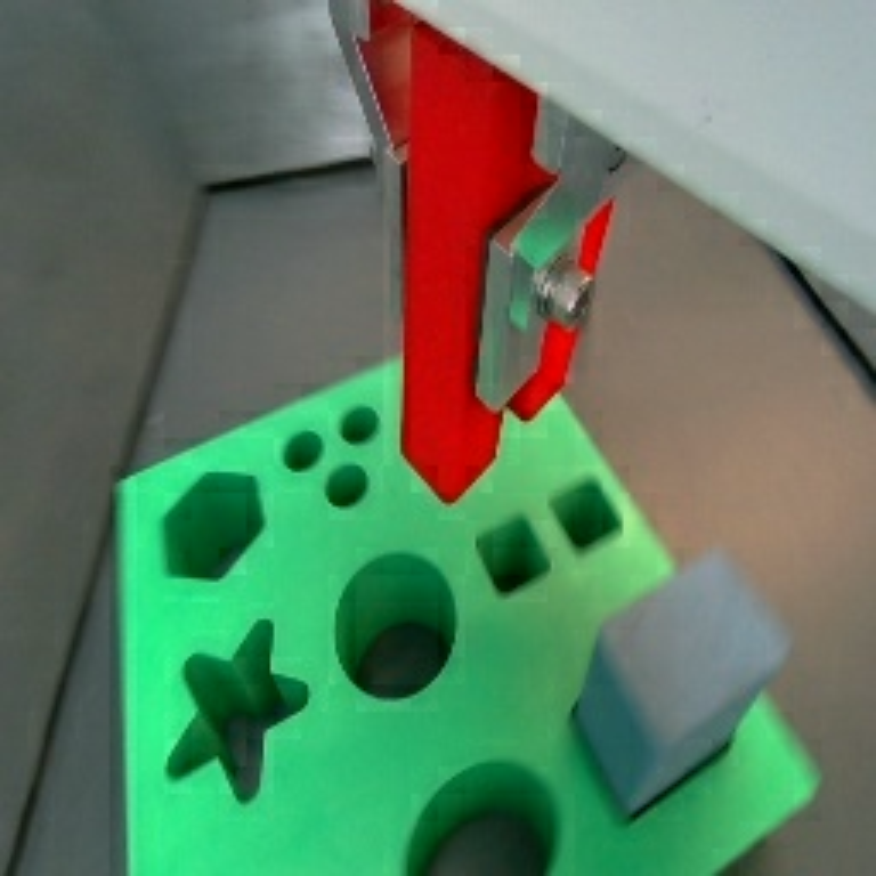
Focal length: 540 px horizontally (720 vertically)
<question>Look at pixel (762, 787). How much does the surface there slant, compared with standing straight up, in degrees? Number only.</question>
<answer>88</answer>
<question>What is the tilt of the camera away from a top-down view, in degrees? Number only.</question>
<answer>43</answer>
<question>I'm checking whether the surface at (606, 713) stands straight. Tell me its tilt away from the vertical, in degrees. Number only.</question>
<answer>0</answer>
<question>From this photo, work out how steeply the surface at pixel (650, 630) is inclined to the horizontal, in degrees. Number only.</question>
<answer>1</answer>
